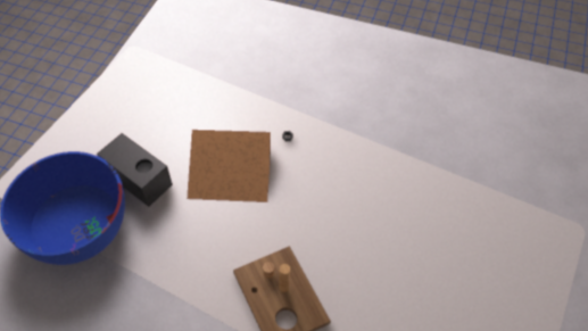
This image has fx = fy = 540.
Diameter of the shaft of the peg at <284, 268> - 1.1 cm
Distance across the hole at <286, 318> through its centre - 2.3 cm
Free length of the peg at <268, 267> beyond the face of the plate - 1.5 cm
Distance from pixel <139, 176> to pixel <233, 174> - 11.2 cm
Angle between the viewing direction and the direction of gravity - 35°
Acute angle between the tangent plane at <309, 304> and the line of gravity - 90°
